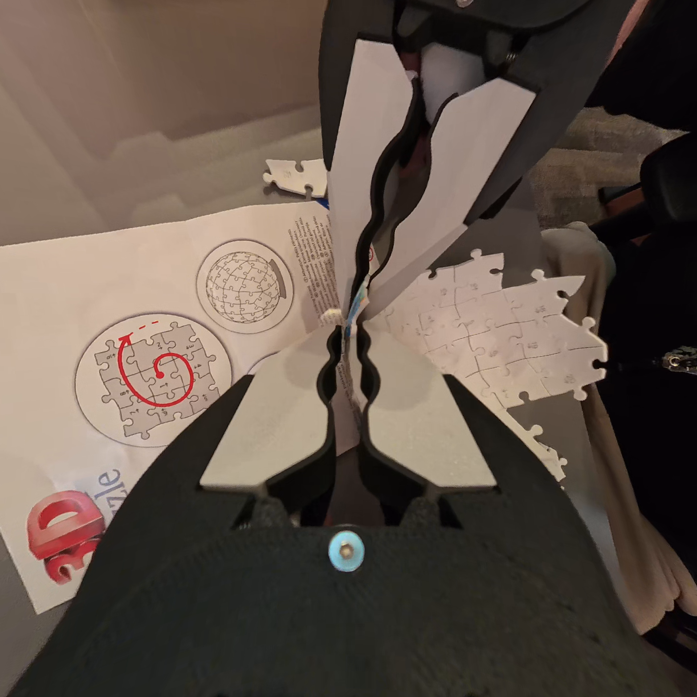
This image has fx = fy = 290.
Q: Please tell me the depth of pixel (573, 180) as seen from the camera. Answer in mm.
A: roughly 1541 millimetres
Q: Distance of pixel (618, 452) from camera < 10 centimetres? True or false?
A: false
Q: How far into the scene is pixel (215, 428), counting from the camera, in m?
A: roughly 0.076 metres
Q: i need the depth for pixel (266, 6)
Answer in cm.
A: roughly 17.9 centimetres
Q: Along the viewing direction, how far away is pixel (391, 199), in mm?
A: roughly 193 millimetres
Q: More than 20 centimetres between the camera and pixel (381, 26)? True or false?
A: false
